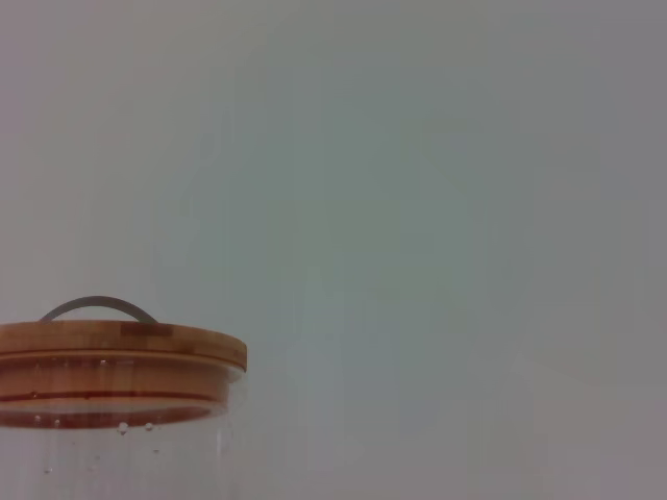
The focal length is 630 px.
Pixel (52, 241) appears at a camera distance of 41 cm.
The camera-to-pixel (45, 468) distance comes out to 28 cm.
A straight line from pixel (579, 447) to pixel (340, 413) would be 15 cm long.
